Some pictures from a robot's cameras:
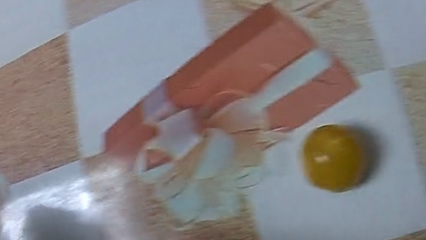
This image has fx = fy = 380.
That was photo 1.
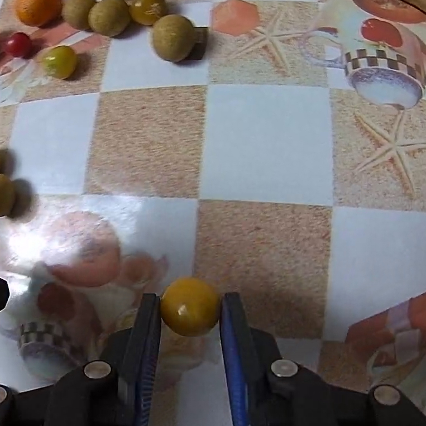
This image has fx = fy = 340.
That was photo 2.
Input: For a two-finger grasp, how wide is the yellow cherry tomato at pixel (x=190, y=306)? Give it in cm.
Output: Somewhere near 2.0 cm.
